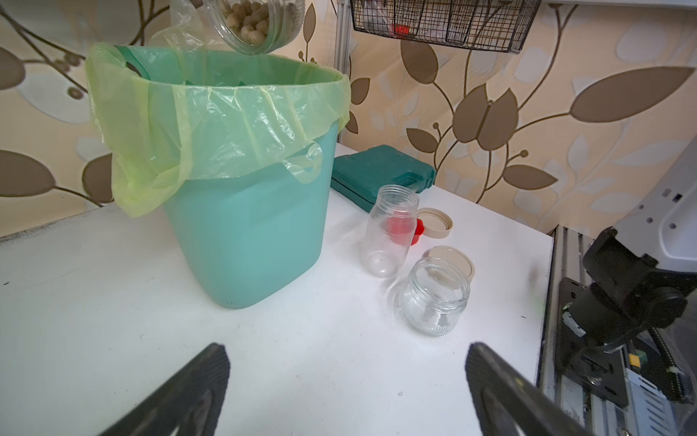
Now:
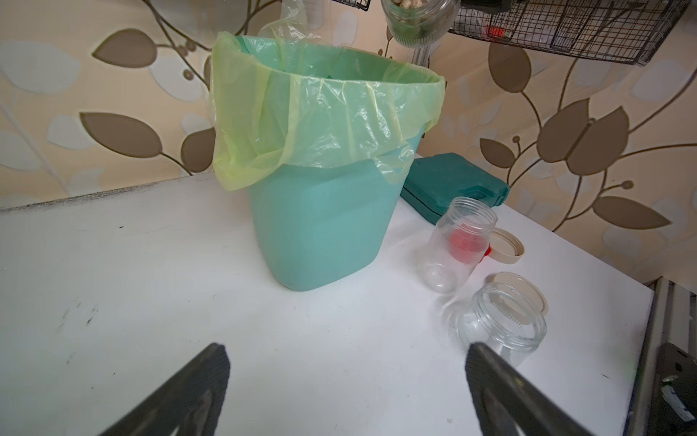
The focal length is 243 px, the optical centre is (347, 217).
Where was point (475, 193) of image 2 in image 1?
[407, 179]
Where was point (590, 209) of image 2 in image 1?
[501, 178]
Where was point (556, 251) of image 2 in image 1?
[479, 220]
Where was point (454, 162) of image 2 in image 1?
[386, 153]
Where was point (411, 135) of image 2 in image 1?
[319, 134]
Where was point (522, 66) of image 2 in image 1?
[430, 59]
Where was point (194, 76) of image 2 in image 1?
[83, 94]
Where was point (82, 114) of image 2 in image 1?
out of view
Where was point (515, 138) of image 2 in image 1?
[435, 125]
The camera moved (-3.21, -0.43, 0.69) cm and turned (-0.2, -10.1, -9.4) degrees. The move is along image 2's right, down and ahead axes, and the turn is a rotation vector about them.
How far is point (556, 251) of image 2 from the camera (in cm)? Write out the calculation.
Match in image 1: (479, 220)
Lens distortion: small
Without the rotation = (479, 220) rotated by (0.2, 10.1, 9.4) degrees = (538, 247)
Shift in x = 538 - 556 = -18 px
Pixels from centre = 538 - 347 = 191 px
Depth = (focal length * move right - pixels from centre * move ahead) / shift = (243 * (-3.21) - 191 * 0.69) / (-18) = (-780.03 - 131.79) / (-18) = -911.82 / (-18) = 50.7 cm
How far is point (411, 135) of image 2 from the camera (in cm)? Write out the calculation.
Match in image 1: (319, 134)
Lens distortion: small
Without the rotation = (319, 134) rotated by (0.2, 10.1, 9.4) degrees = (376, 133)
Shift in x = 376 - 411 = -35 px
Pixels from centre = 376 - 347 = 29 px
Depth = (focal length * move right - pixels from centre * move ahead) / shift = (243 * (-3.21) - 29 * 0.69) / (-35) = (-780.03 - 20.01) / (-35) = -800.04 / (-35) = 22.9 cm
